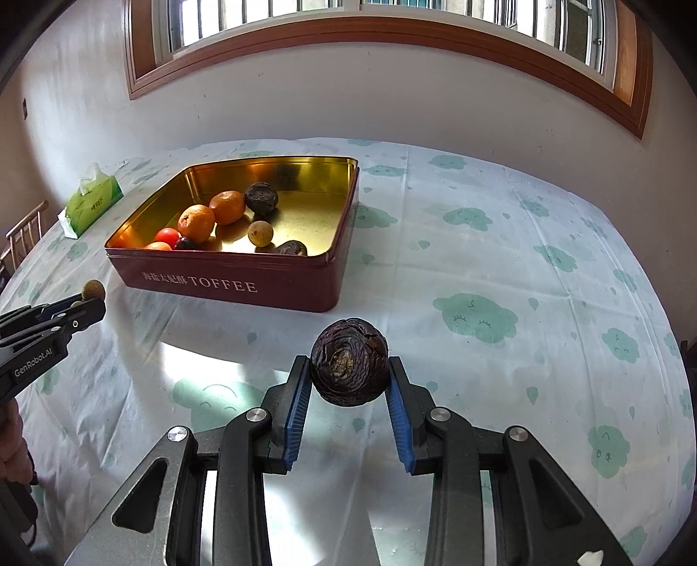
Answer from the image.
Which is the more distant of the wrinkly dark fruit at x=260, y=195 and the wrinkled dark fruit at x=349, y=372?

wrinkly dark fruit

Estimate the distance that separates the wrinkled dark fruit at x=349, y=372 and the wrinkly dark fruit at x=260, y=195. Report lengths in millimetres.

233

Would you mind estimating how wide the wrinkled dark fruit at x=349, y=372 is, in millimetres?

32

